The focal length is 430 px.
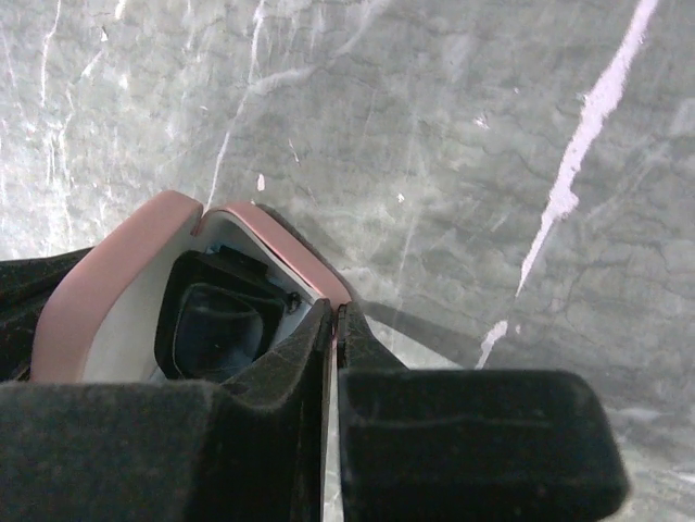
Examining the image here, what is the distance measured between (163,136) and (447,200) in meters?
0.137

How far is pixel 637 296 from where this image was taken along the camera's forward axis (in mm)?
104

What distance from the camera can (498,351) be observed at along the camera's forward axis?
0.429ft

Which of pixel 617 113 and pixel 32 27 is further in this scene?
pixel 32 27

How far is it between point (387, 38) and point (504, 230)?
0.205ft

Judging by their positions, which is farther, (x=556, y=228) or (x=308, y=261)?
(x=308, y=261)

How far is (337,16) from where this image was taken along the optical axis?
4.92 inches

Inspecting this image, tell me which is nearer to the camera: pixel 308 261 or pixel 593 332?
pixel 593 332

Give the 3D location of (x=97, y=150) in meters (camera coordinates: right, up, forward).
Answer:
(-0.140, 0.058, 0.229)

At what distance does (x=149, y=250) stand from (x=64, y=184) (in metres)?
0.189

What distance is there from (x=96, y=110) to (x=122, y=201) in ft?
0.156

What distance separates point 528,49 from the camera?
10.0 cm

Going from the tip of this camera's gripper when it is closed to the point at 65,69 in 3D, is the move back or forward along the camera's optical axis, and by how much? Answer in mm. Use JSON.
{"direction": "forward", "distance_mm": 71}

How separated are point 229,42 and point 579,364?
15.5 cm

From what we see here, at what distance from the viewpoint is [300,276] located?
6.01 inches

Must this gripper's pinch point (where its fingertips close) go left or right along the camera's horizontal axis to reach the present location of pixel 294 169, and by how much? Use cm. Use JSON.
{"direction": "left", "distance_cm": 1.9}

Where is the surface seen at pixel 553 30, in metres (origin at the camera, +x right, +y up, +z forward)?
(0.045, 0.052, 0.096)

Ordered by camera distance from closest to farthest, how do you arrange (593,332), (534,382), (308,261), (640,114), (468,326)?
(534,382), (640,114), (593,332), (468,326), (308,261)

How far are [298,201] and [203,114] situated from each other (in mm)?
57

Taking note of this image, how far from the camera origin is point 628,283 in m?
0.104

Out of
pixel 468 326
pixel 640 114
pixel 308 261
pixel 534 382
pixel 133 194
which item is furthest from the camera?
pixel 133 194

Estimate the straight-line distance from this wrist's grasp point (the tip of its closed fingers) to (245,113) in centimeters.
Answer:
8.0

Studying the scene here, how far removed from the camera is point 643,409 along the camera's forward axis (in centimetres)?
11.2

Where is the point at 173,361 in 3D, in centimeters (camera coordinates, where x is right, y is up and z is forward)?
(-7.0, -4.0, 16.3)

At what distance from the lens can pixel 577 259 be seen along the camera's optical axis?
109mm

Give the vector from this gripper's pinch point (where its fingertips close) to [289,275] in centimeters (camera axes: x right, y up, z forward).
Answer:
(-2.1, 1.0, 0.6)

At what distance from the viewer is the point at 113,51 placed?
192 mm
